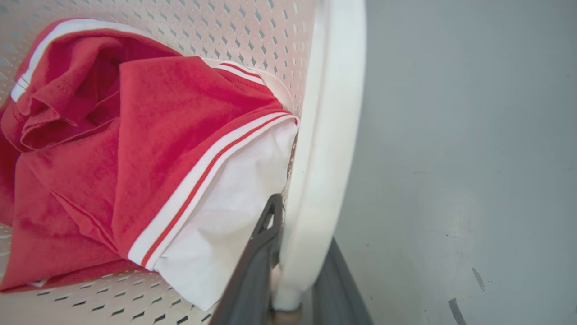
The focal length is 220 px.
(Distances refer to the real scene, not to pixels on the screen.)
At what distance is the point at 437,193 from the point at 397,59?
0.880ft

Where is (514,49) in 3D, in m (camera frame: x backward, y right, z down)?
(-0.391, 0.423, -0.244)

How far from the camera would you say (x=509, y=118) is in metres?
0.375

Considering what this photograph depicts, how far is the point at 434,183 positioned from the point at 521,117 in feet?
0.642

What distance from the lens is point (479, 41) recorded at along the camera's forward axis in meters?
0.407

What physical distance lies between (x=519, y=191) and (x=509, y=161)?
51 mm

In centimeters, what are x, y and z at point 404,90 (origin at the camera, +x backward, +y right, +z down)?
(-42.1, 22.1, -17.2)

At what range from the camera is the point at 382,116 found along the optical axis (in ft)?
1.380

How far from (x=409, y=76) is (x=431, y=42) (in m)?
0.084

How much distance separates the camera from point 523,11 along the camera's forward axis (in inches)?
15.73

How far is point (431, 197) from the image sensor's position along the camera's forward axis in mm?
371

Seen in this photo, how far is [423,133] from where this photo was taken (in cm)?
40.1

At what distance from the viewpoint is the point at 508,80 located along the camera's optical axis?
385mm

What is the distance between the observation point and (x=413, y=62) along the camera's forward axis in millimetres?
424

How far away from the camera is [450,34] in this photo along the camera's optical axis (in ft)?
1.380

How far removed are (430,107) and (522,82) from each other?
167 millimetres

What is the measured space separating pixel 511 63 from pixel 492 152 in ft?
0.591

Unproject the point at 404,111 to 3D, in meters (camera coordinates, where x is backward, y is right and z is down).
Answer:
(-0.415, 0.218, -0.130)
